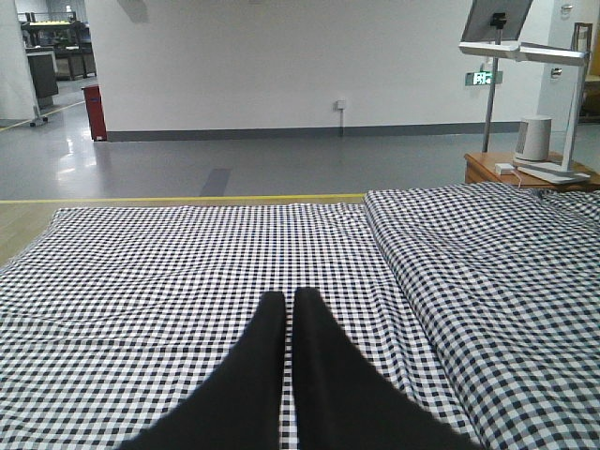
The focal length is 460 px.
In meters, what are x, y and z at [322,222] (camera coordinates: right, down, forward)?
(0.098, 0.051, 1.370)

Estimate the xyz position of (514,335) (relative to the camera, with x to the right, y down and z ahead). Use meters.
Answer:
(0.353, 0.203, 0.736)

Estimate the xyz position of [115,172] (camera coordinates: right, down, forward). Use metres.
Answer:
(-1.384, -0.262, 3.734)

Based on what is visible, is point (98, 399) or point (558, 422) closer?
point (558, 422)

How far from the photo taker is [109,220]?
1442 millimetres

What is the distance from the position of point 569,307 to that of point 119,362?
77.0cm

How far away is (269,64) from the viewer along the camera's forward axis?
439.7 centimetres

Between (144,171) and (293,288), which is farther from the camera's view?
(144,171)

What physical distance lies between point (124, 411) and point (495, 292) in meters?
0.66

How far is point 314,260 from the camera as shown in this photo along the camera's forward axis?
3.776 ft

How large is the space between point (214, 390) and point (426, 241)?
3.509 feet

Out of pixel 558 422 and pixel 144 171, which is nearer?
pixel 558 422

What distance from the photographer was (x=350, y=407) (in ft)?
0.22

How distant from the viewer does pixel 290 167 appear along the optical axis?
370.5 cm

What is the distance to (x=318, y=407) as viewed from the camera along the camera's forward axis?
0.07 metres

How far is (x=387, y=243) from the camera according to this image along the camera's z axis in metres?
1.15

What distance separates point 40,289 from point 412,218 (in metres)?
0.91

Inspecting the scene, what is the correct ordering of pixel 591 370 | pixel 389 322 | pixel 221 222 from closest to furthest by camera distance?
pixel 591 370, pixel 389 322, pixel 221 222

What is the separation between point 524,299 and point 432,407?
0.894 ft

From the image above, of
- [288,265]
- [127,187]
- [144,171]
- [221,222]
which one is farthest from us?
[144,171]

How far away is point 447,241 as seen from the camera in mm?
1090

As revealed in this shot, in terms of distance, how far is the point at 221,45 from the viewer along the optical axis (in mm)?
4338
